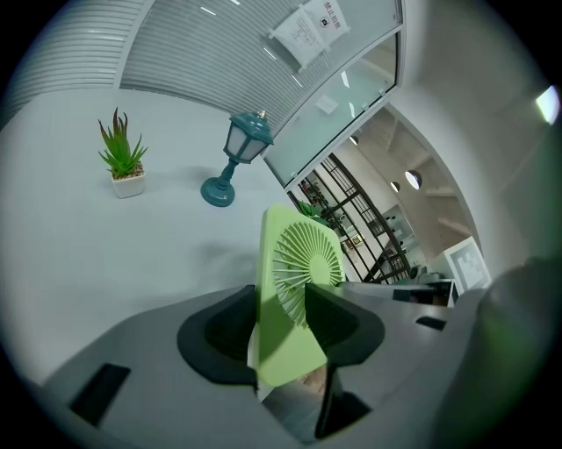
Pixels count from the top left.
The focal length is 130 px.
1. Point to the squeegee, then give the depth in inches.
Squeegee not visible
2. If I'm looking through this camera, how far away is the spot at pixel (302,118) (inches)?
Approx. 65.1in
